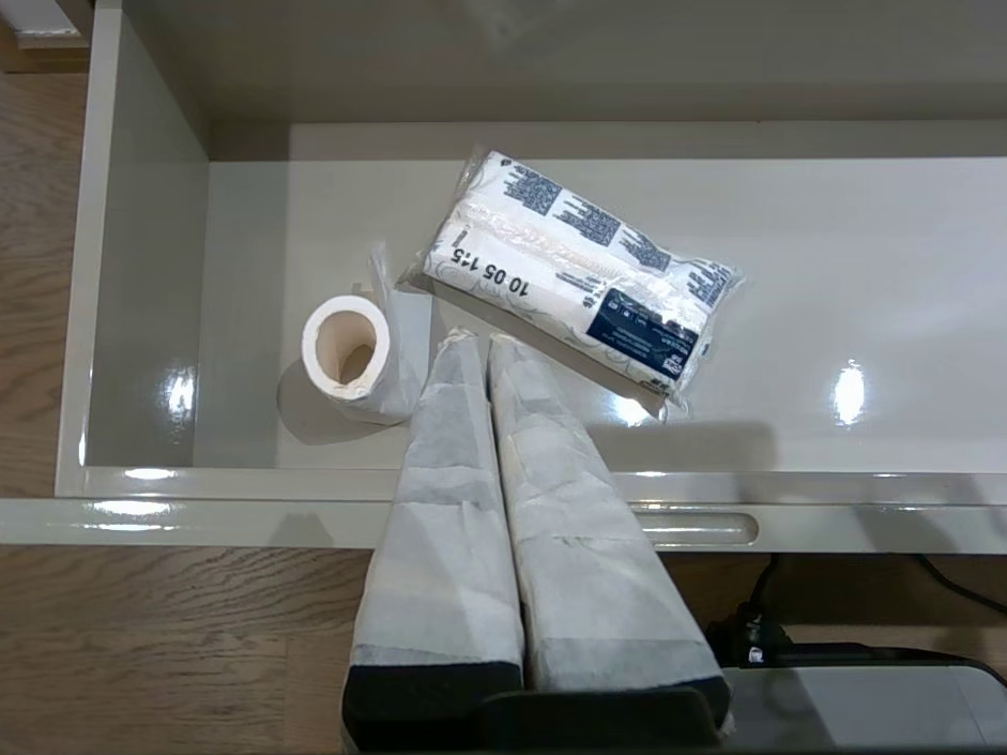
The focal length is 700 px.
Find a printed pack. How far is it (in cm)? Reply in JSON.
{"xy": [580, 281], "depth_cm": 45.7}
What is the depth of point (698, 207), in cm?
51.7
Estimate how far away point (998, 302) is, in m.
0.503
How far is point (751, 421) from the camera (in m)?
0.493
